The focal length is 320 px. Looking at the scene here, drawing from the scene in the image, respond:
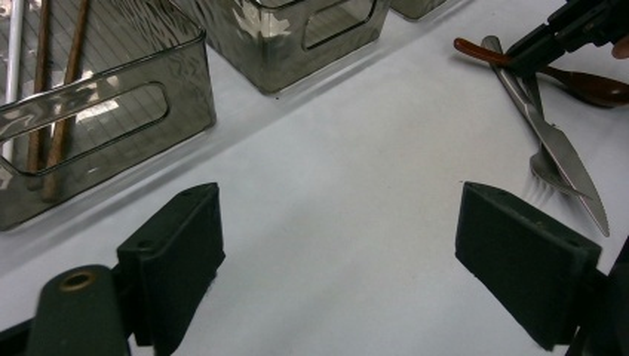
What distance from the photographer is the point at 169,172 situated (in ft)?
0.72

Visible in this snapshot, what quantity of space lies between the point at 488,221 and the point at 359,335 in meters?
0.13

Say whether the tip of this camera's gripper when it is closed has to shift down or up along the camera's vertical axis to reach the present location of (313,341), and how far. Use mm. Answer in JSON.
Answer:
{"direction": "down", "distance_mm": 83}

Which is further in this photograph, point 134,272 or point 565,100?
point 565,100

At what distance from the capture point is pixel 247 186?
0.730 feet

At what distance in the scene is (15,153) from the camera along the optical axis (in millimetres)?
203

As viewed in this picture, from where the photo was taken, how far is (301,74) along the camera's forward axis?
276mm

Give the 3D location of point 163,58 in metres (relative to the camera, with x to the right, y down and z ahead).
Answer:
(-0.082, -0.065, 0.174)

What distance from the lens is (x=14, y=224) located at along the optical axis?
18.5 centimetres

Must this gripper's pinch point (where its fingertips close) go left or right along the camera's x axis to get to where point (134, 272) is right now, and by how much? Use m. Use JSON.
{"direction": "left", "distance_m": 0.045}

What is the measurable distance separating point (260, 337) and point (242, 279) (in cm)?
3.3

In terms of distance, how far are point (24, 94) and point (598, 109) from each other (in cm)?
50.3

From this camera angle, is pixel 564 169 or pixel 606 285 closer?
pixel 606 285

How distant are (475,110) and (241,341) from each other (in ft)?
0.88

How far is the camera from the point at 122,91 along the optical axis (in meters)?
0.17

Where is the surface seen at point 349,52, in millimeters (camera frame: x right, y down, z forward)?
(33, -120, 307)

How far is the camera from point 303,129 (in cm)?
25.5

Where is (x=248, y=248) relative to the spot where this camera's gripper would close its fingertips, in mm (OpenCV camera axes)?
(-50, 36, 86)

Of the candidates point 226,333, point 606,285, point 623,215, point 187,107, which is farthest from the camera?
point 623,215

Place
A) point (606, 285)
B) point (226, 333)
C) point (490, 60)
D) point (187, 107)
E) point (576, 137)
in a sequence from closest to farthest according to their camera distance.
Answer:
point (606, 285) < point (226, 333) < point (187, 107) < point (576, 137) < point (490, 60)

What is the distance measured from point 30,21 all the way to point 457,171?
38.3cm

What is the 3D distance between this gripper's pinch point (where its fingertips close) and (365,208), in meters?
0.12

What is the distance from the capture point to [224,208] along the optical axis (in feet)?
0.69

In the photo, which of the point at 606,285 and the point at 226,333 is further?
the point at 226,333

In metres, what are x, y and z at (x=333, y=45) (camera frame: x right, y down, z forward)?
(0.016, -0.115, 0.277)

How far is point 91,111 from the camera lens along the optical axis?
0.23m

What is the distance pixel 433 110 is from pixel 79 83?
256mm
